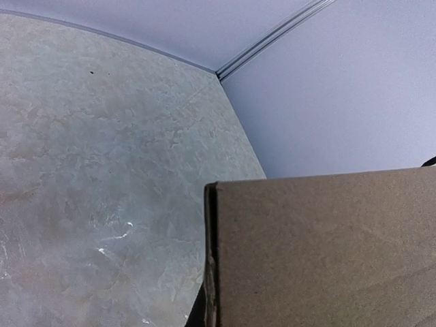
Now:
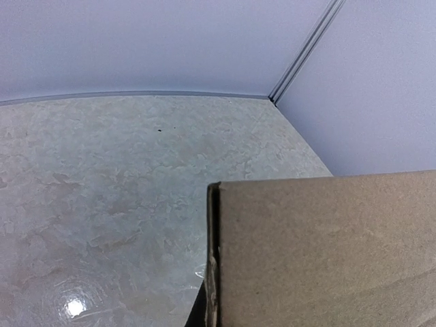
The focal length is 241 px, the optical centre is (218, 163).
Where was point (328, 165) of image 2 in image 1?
[258, 156]
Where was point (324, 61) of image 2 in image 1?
[285, 54]
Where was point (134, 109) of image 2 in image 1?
[72, 43]
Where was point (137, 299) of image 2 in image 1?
[26, 271]
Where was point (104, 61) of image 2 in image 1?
out of view
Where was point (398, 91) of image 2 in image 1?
[352, 105]
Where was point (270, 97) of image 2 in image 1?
[217, 73]
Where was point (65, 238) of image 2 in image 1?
out of view
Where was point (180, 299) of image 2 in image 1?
[75, 277]
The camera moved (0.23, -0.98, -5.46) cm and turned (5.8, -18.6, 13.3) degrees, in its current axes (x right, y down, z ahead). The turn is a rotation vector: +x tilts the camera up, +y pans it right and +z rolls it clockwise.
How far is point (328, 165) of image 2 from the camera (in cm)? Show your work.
Same point in image 1: (258, 156)
Lens distortion: too large to triangulate
Depth by eye ~ 74.2 cm
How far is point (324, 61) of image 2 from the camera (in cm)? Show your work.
Same point in image 1: (285, 54)
Lens distortion: too large to triangulate
Depth by eye ~ 69.2 cm
